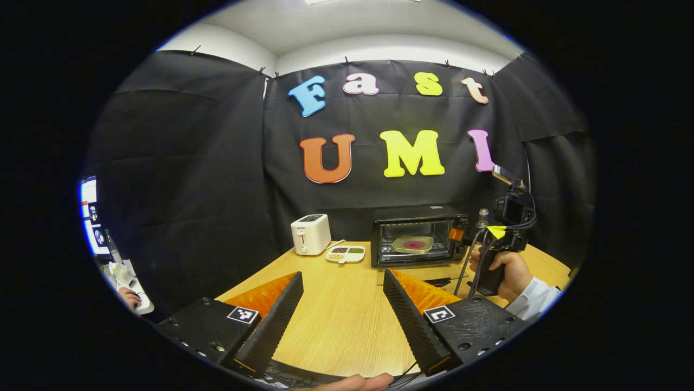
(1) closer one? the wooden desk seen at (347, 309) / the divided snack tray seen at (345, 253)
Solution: the wooden desk
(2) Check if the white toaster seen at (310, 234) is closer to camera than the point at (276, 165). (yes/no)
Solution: yes
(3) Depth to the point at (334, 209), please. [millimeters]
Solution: 930 mm
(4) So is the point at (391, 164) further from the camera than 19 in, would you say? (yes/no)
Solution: yes
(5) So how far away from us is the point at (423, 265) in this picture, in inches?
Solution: 19.9 in
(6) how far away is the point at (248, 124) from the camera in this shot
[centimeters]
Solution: 79.2 cm
